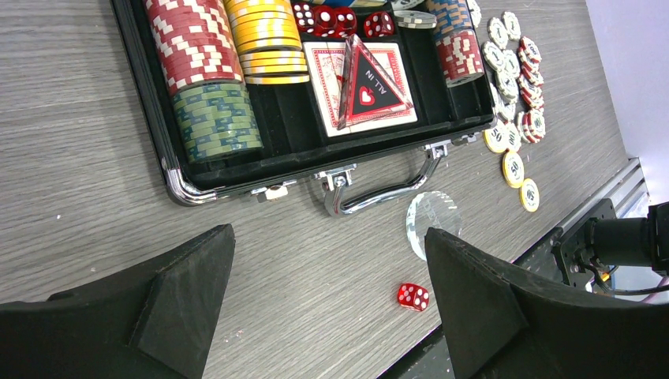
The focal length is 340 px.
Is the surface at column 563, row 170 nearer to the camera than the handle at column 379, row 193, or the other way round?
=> the handle at column 379, row 193
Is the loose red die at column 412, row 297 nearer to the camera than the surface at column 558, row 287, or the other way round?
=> the surface at column 558, row 287
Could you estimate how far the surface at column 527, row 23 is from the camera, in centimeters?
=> 46.8 centimeters
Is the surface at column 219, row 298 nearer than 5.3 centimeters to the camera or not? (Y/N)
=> N
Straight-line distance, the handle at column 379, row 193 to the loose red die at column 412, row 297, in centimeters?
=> 8.7 centimeters
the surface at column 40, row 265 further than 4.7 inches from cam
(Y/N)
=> Y
